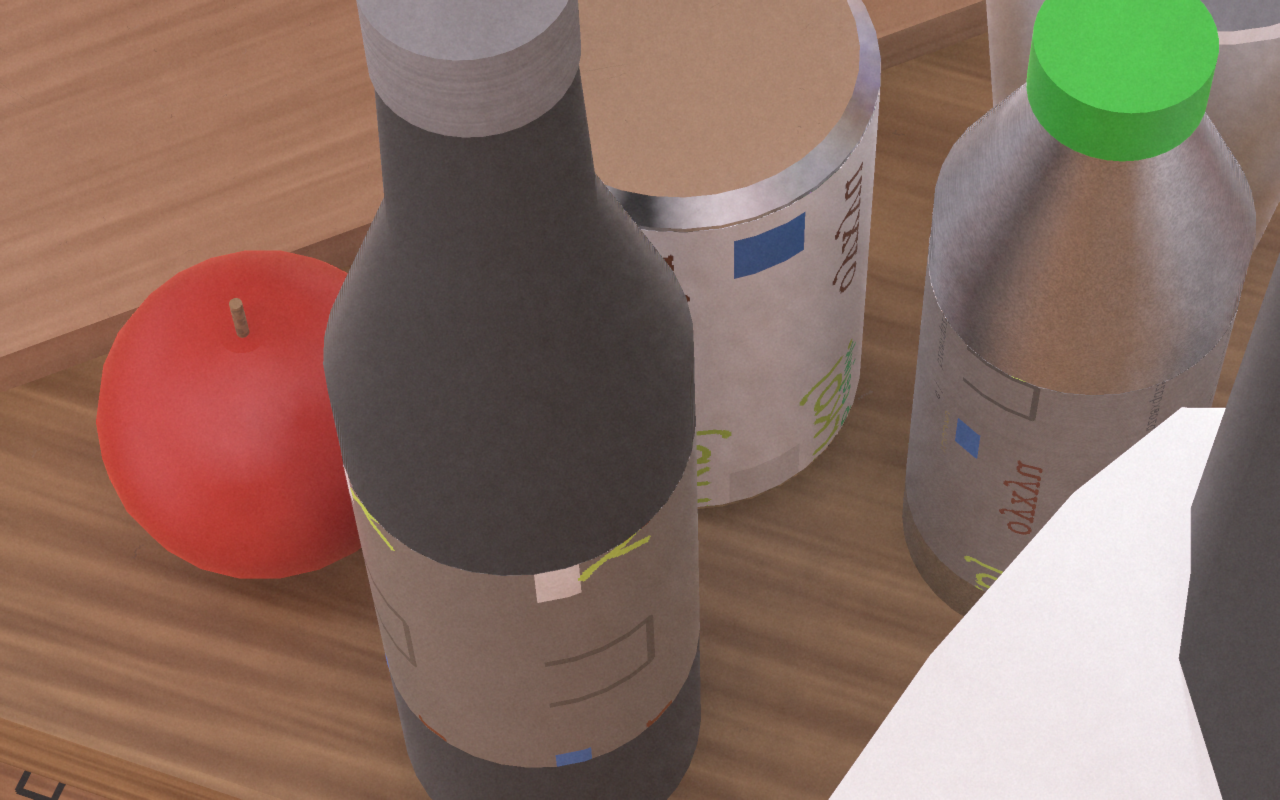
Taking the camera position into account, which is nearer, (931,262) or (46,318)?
(931,262)

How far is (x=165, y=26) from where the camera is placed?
673 mm

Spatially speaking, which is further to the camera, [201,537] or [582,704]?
[201,537]

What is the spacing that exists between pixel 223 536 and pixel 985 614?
35.8 centimetres

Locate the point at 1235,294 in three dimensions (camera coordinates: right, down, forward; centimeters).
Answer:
(10.4, -1.8, 51.5)

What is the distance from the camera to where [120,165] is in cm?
65.3

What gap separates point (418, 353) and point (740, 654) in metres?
0.17

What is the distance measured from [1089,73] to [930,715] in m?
0.26

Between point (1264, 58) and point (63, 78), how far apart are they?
0.27 meters

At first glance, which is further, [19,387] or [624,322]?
[19,387]

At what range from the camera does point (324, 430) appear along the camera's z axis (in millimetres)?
568

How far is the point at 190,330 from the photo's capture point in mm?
573

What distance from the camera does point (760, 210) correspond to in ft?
1.73

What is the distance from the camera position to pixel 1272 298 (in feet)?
0.76

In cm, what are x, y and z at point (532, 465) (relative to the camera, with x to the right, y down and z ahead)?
(-1.7, 1.0, 45.7)

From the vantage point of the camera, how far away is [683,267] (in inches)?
21.15

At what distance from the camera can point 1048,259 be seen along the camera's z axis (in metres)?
0.50

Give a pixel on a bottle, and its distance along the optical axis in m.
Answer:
(517, 422), 0.451 m
